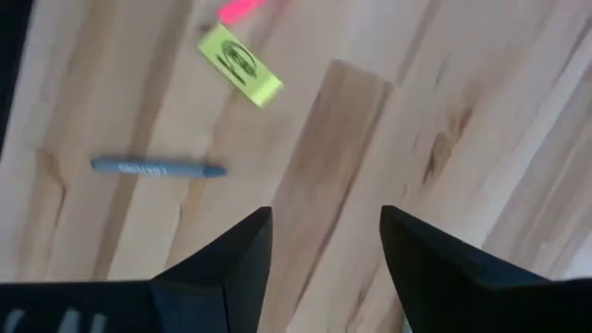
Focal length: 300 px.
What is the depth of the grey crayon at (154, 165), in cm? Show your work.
Actual size ≈ 9.0 cm
Edge pixels: (91, 163), (226, 169)
Apparent size = √((226 - 91)² + (169 - 163)²) = 135 px
Depth = focal length × actual size / apparent size = 300 × 9.0 / 135 = 20.0 cm
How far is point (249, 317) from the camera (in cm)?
7.6
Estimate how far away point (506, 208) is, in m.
0.18
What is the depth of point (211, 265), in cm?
6.3
